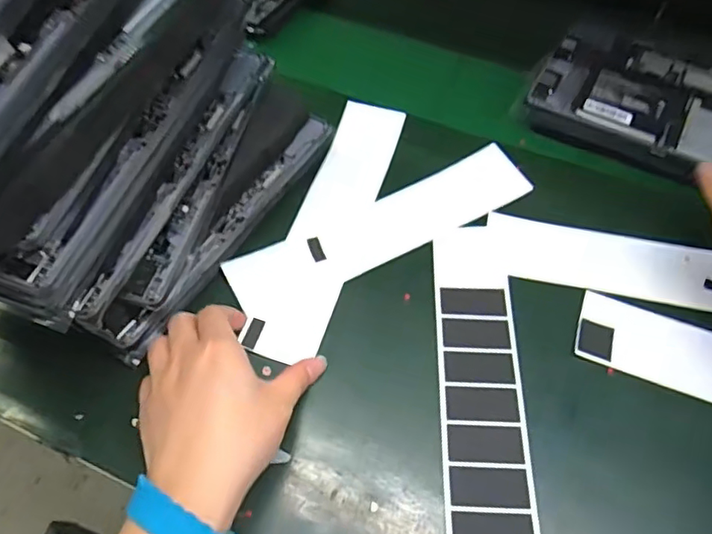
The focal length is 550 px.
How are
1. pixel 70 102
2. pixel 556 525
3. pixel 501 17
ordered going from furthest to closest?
pixel 501 17, pixel 556 525, pixel 70 102

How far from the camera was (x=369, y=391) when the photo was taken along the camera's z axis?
1.266ft

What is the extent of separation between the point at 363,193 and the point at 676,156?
276 millimetres

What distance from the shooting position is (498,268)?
43.9cm

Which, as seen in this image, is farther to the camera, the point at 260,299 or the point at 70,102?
the point at 260,299

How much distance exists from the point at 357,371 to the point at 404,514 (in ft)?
0.323

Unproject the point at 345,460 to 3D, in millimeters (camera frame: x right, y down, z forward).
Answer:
(-7, 126, 359)

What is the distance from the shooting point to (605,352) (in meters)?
0.403

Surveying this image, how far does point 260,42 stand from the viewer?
0.580 metres

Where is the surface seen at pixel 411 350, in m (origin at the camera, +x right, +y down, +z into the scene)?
(0.040, 0.061, 0.403)

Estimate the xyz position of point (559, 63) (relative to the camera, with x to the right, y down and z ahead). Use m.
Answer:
(0.204, -0.204, 0.556)

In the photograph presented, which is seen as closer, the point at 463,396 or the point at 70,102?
the point at 70,102

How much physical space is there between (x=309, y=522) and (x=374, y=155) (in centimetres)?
31.0

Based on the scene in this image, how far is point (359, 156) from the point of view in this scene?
50.5cm

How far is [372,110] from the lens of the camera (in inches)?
20.76

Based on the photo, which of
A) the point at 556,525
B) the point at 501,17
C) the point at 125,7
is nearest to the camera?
the point at 125,7

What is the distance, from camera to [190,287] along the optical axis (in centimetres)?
40.6

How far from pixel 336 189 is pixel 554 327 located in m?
0.211

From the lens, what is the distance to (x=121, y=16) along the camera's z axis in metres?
0.300

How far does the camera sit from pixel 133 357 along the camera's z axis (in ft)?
1.234

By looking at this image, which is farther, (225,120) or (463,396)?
(225,120)

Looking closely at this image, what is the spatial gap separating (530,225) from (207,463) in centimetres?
31.5

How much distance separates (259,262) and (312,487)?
17.4 centimetres
